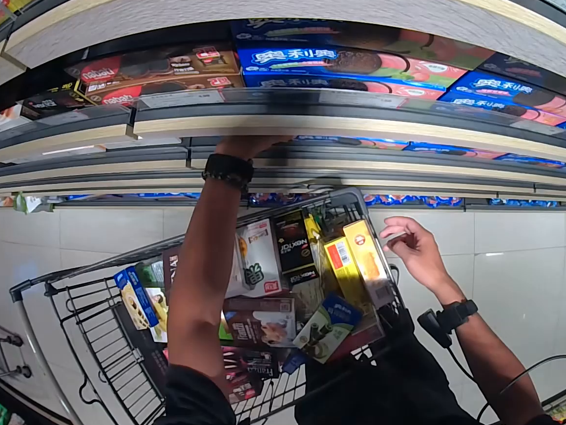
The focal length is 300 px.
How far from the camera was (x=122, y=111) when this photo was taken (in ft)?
1.099

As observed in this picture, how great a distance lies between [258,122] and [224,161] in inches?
2.92

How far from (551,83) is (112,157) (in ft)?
2.509

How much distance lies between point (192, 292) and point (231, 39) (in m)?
0.256

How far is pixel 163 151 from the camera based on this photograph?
56.8 centimetres

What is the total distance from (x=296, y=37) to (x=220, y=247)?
0.244 metres

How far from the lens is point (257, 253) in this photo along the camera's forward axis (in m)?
0.662

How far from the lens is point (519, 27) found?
3.87 inches

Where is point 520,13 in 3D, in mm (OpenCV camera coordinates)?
(114, -107, 93)

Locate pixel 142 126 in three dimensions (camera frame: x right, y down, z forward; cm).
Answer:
(-17.7, -10.1, 33.0)

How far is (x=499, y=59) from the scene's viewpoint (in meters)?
0.184

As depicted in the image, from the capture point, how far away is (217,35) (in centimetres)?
21.3

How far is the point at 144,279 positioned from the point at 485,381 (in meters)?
0.769

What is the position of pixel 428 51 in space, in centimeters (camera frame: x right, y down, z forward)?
(10.9, -13.2, 19.7)

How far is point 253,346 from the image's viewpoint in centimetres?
68.8

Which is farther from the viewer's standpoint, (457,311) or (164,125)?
(457,311)

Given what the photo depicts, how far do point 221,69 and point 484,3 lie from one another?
0.232 m

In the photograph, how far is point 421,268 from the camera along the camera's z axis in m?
0.409

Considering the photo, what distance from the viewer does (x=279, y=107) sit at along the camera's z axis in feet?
1.051
